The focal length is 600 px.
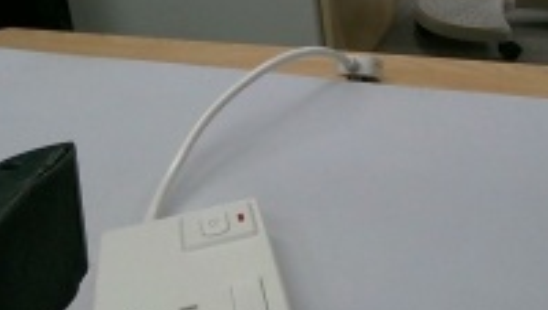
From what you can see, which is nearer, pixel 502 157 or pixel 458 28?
pixel 502 157

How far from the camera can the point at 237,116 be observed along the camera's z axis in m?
0.45

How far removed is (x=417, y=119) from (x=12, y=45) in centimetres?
52.7

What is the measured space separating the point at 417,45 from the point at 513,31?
329 mm

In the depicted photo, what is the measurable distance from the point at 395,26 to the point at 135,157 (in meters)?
1.81

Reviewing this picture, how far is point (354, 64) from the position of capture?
1.577 ft

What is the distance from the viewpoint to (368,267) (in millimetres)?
301

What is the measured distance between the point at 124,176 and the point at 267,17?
1358 mm

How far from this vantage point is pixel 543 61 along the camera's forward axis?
175.2 centimetres

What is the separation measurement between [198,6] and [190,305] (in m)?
1.60

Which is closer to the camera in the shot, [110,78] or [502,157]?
[502,157]

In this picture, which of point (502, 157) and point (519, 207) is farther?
point (502, 157)

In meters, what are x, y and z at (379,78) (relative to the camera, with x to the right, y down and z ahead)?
(0.088, -0.065, 0.495)

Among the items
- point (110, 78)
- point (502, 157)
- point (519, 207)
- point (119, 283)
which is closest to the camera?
point (119, 283)

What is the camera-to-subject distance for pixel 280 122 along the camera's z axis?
43.5 cm

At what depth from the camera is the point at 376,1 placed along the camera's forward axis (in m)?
1.91

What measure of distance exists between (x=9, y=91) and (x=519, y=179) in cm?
45.0

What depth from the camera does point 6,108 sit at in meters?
0.53

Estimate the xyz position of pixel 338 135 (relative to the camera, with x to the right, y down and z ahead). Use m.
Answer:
(0.045, -0.014, 0.410)

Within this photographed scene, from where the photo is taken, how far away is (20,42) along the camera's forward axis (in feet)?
2.38

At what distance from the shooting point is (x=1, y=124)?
1.637 ft

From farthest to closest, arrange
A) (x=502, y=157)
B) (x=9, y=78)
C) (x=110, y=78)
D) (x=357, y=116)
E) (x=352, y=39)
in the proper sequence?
(x=352, y=39), (x=9, y=78), (x=110, y=78), (x=357, y=116), (x=502, y=157)

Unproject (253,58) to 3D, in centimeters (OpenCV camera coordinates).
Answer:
(-1.9, -9.2, 56.8)
